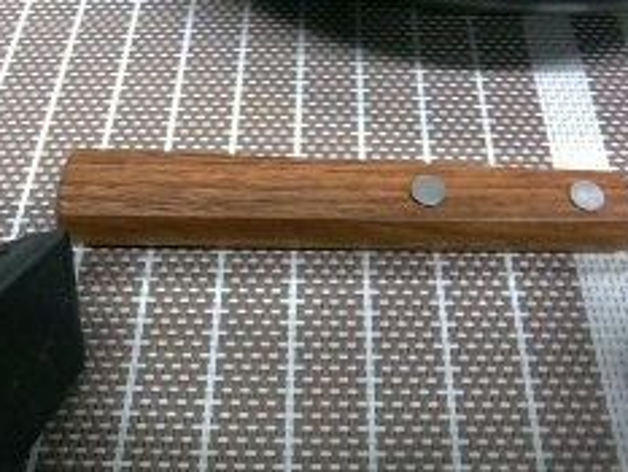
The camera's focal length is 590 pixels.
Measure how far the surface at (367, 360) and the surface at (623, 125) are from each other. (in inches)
2.9in

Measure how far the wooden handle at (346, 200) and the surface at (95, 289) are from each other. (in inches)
1.8in

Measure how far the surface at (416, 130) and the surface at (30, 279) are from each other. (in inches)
3.1in

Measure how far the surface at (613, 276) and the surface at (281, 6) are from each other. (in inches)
3.6in

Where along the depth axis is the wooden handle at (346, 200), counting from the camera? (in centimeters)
9.8cm

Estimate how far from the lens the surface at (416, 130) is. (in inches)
4.7in

